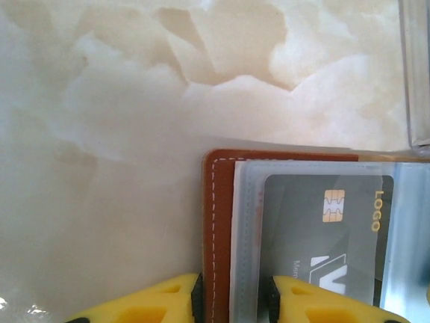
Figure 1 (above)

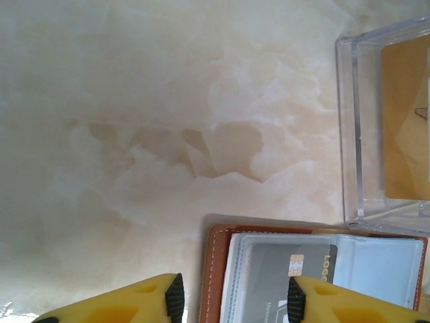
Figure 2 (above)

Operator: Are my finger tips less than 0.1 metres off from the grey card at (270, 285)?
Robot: yes
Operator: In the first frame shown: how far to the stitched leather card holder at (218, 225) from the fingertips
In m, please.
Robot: 0.02 metres, roughly.
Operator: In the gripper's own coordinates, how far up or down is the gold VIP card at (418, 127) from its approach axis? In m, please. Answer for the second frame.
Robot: Target offset 0.03 metres up.
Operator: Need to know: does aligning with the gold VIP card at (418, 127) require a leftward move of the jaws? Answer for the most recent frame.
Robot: no
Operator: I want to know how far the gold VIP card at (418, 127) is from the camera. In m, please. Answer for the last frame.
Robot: 0.16 metres from the camera.
